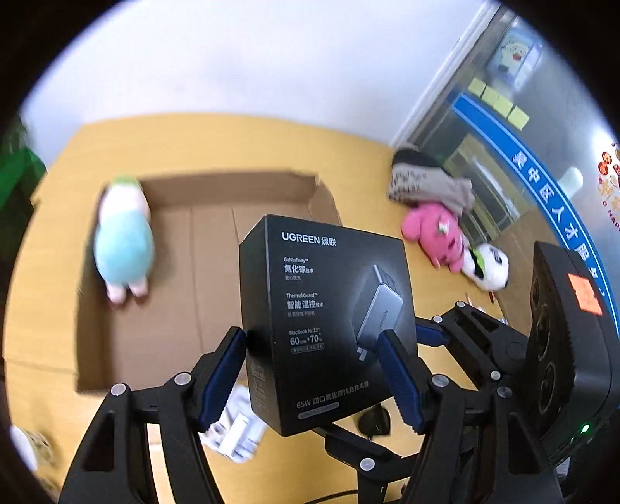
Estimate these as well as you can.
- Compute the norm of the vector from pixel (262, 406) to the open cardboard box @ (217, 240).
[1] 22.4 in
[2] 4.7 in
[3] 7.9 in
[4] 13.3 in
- 4
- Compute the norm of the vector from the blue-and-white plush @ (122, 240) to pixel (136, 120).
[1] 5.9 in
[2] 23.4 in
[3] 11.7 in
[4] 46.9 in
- 2
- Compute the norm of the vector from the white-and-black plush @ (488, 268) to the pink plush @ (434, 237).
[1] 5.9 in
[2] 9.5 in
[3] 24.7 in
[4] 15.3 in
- 2
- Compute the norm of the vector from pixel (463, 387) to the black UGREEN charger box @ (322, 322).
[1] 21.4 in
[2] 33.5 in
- 1
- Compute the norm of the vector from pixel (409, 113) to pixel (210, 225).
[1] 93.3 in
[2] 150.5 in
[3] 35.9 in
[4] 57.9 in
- 3
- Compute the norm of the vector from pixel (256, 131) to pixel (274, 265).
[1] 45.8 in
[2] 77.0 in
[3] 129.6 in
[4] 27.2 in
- 4
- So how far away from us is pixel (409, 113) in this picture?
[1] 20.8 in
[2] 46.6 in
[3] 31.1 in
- 3
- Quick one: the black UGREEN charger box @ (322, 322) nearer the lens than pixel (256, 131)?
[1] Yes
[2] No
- 1
